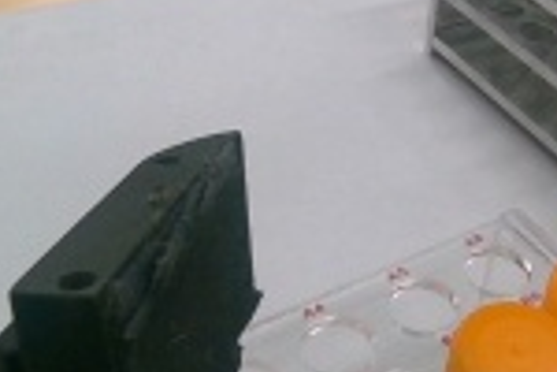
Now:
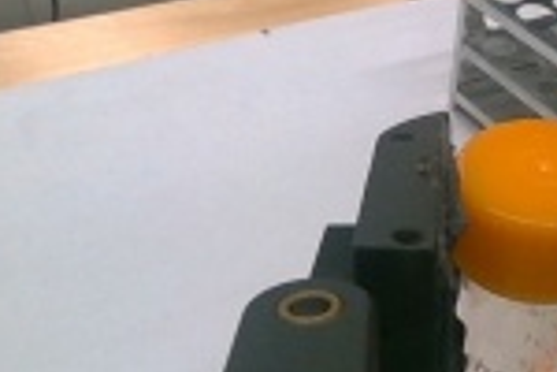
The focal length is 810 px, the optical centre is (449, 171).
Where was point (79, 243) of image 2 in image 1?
[13, 183]
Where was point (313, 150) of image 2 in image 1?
[276, 94]
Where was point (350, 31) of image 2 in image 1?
out of view
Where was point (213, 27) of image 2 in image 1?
out of view
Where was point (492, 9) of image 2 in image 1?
out of view
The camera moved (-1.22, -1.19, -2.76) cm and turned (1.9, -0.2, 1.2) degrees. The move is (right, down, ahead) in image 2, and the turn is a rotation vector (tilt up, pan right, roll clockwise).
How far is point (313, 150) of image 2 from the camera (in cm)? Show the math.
Match in image 1: (276, 94)
Lens distortion: small
With the camera's turn undone = (276, 94) rotated by (-1.9, 0.2, -1.2) degrees = (278, 125)
Parallax in x = 278 - 313 = -35 px
Pixels from centre = 278 - 449 = -171 px
Depth = (focal length × move right - pixels from centre × move ahead) / parallax = (810 × (-1.22) - (-171) × (-2.76)) / (-35) = (-988.2 - 471.96) / (-35) = -1460.16 / (-35) = 41.7 cm
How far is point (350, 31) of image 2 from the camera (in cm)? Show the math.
Match in image 1: out of view, so can't triangulate
Estimated depth ≈ 51.3 cm
